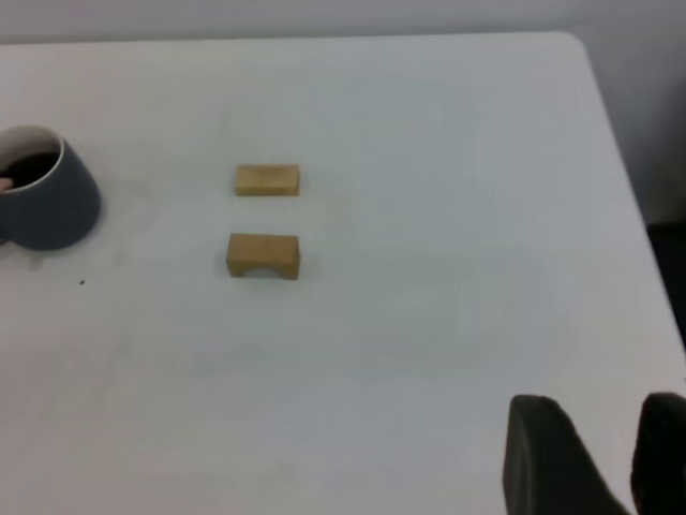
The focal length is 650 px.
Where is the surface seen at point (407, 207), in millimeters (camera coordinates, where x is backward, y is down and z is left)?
(-619, -53, -67)

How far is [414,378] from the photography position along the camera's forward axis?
1.714 feet

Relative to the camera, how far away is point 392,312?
55.6 centimetres

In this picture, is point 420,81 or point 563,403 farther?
point 420,81

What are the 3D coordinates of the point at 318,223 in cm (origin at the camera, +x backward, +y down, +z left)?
(-61.0, -3.7, 1.8)

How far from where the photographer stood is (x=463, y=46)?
2.447ft

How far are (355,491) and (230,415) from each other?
0.111 meters

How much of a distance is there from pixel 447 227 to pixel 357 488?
25.1 cm

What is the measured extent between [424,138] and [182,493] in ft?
1.328

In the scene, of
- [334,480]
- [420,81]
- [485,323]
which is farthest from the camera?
[420,81]

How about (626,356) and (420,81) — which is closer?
(626,356)

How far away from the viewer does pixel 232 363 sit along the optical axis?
1.742 ft

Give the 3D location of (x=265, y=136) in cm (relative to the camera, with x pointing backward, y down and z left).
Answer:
(-67.1, -13.0, 7.5)

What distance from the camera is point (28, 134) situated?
572mm

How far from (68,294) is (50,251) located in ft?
0.168

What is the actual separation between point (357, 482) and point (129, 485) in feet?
0.544

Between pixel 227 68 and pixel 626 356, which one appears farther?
pixel 227 68

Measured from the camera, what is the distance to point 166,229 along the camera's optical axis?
0.607m

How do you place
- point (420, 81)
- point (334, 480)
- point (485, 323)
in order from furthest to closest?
point (420, 81) → point (485, 323) → point (334, 480)

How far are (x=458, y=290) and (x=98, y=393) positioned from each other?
0.308 m

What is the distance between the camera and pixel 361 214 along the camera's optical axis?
0.615 meters

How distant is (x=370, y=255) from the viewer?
1.930 ft

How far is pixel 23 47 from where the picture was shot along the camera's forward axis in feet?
2.464
